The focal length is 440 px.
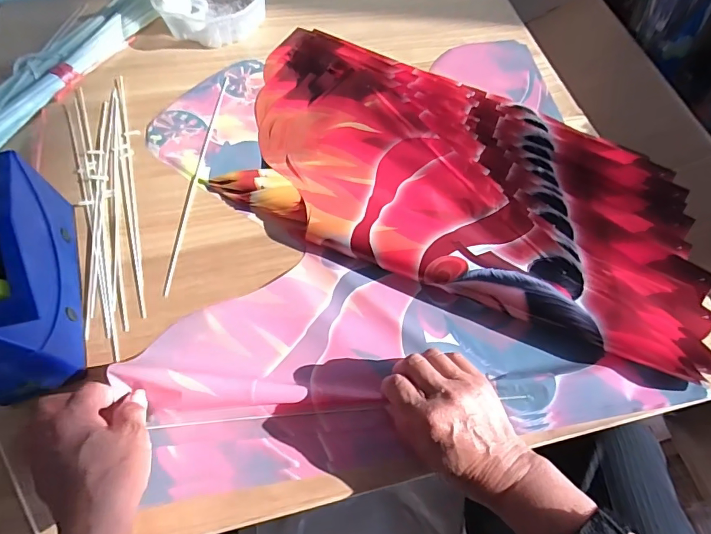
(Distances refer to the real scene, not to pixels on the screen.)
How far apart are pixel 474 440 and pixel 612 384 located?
0.560 ft

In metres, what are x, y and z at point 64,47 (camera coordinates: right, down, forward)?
(-0.394, -0.298, 0.616)

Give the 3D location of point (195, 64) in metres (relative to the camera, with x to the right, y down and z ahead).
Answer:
(-0.225, -0.286, 0.632)

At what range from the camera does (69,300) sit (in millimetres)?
415

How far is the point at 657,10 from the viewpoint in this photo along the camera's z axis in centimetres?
65.8

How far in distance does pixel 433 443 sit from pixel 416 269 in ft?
0.561

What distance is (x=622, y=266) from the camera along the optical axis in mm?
432

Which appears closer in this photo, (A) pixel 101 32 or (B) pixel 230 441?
(B) pixel 230 441

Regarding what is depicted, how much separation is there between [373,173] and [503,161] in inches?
6.04

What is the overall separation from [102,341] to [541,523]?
397mm

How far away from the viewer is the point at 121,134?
1.815ft

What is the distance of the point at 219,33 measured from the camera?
63.2 centimetres

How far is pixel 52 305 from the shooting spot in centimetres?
38.8

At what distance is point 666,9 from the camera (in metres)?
0.647

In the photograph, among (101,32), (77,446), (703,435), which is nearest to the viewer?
(77,446)

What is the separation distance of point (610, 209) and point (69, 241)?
577 mm

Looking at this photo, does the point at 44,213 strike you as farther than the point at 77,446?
Yes

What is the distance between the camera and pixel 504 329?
17.07 inches

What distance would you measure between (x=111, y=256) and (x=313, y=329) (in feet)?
0.744

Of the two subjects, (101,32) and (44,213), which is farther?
(101,32)

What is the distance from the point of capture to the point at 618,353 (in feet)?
1.313

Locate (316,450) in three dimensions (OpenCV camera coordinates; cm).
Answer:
(-3.2, 15.5, 37.4)

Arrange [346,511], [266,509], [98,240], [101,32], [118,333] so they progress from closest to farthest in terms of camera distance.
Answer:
[266,509] → [118,333] → [98,240] → [101,32] → [346,511]
